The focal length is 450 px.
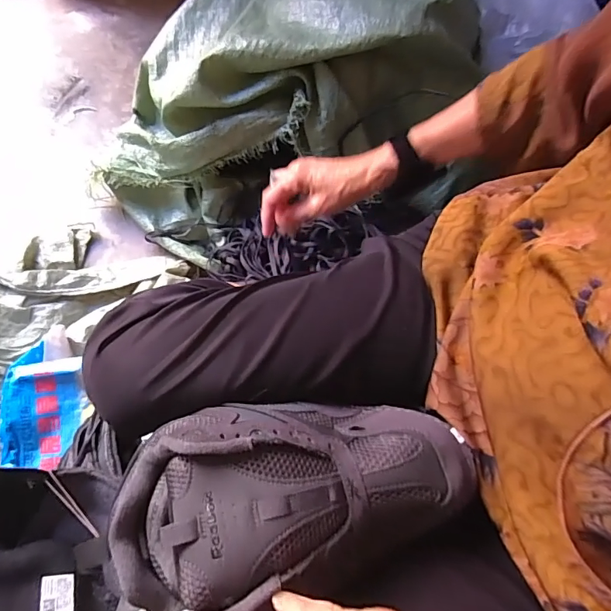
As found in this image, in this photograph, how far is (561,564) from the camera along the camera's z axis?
0.329 metres

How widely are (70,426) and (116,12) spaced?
934 millimetres

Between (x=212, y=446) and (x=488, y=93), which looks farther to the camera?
(x=488, y=93)

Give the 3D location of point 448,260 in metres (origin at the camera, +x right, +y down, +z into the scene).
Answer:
(0.110, -0.039, 0.384)

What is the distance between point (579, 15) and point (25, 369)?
87.5 cm

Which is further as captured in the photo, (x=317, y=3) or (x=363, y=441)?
(x=317, y=3)

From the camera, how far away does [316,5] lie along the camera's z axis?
61.6 centimetres

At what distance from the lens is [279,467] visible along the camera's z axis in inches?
11.79

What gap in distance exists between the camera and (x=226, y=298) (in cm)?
37.9

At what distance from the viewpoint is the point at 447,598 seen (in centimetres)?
34.2

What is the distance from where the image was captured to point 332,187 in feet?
1.531

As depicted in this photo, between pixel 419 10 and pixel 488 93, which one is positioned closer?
pixel 488 93

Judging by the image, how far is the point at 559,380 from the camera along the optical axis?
0.312m

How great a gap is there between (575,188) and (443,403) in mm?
178

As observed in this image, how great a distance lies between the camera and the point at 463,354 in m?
0.364

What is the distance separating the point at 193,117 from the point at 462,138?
431mm

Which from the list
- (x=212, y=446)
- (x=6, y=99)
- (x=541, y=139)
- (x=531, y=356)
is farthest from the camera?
(x=6, y=99)

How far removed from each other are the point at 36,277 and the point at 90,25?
2.111 feet

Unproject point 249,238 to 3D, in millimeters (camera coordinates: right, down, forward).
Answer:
(-98, -115, 738)

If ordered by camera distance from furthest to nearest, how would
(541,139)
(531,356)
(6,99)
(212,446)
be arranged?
(6,99) > (541,139) > (531,356) > (212,446)

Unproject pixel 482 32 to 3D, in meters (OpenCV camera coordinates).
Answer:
(0.276, -0.438, 0.728)

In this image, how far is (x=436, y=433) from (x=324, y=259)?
1.358ft

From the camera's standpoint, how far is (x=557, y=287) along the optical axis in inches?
12.87
